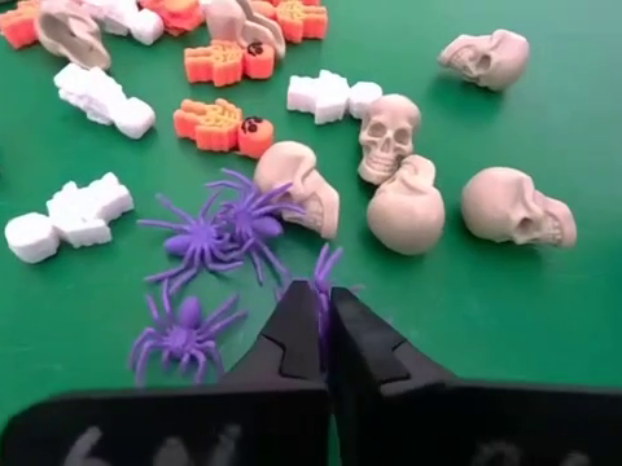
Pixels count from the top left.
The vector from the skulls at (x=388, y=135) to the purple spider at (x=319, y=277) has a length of 58 mm.
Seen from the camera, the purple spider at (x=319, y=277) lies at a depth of 113 mm.
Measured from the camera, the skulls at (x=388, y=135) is 142 mm away.
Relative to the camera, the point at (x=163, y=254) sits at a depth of 127 mm.
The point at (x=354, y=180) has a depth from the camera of 150 mm.
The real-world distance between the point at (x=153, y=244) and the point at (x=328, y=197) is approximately 56 mm.
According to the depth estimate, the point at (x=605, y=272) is 142 mm from the camera.
